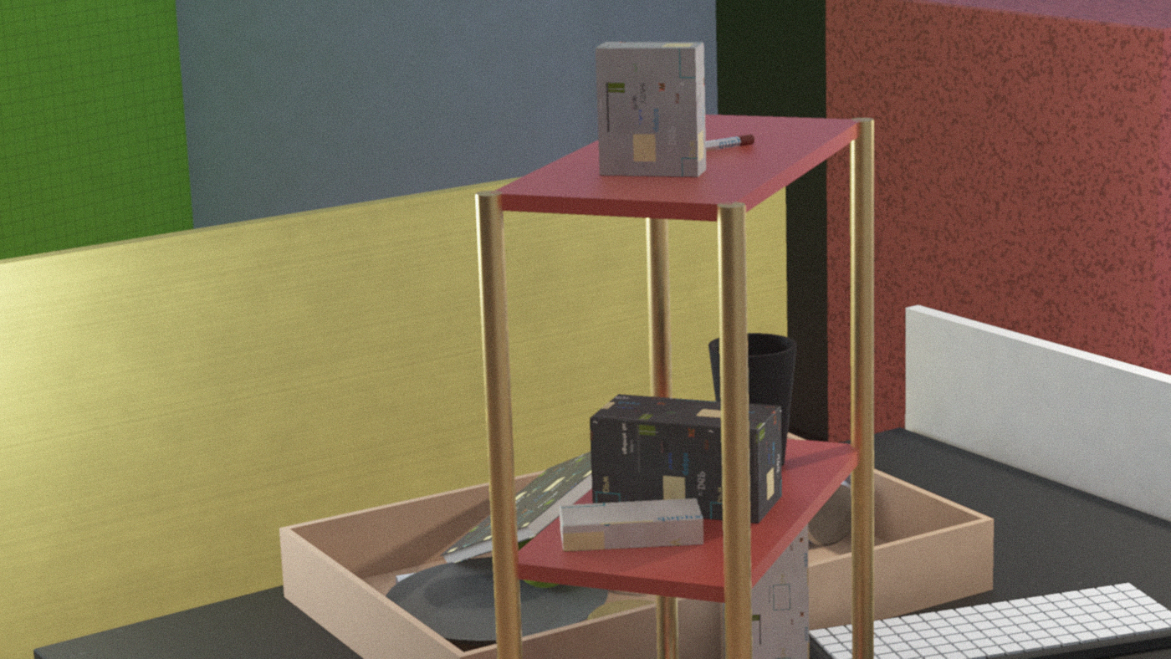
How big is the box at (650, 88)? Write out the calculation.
Actual span: about 9.3 cm
Edges: (649, 42), (652, 175)
Span in the image = sqrt((652 - 649)^2 + (175 - 42)^2) = 133 px
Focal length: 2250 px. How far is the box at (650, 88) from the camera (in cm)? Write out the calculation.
Distance = focal length * actual span / span in the image = 2250 * 9.3 / 133 = 157.3 cm
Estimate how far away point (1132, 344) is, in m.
3.389
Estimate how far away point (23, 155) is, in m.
5.949
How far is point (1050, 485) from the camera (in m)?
2.560
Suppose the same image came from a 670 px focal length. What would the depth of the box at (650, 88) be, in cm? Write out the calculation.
Distance = focal length * actual span / span in the image = 670 * 9.3 / 133 = 46.8 cm
